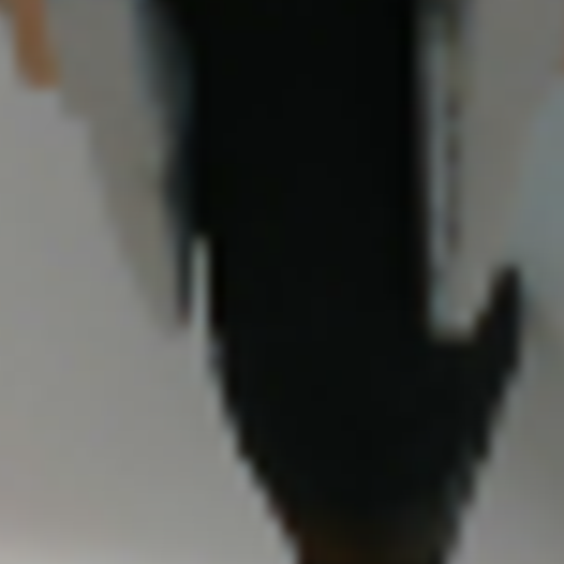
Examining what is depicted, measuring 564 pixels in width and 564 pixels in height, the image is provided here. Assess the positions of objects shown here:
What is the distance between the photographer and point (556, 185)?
0.862 feet

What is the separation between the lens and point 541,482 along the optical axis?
30.9 centimetres

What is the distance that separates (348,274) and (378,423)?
2.2cm

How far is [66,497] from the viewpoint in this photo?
0.353 m

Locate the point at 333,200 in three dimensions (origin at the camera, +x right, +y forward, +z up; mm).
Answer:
(6, 178, 9)

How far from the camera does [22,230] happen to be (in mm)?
303

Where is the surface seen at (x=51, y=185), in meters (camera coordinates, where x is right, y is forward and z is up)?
(-0.043, 0.294, 0.018)

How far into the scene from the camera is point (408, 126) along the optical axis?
0.176m

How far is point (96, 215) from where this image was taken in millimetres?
297

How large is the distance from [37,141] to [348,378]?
11.7 centimetres

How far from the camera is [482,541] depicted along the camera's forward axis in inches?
12.78

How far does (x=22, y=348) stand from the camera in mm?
325

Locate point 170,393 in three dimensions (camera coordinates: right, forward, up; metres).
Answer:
(-0.023, 0.325, -0.023)

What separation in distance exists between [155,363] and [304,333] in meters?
0.135

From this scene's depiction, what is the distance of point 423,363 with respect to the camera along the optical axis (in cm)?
19.1

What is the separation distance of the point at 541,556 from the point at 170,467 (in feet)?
0.266
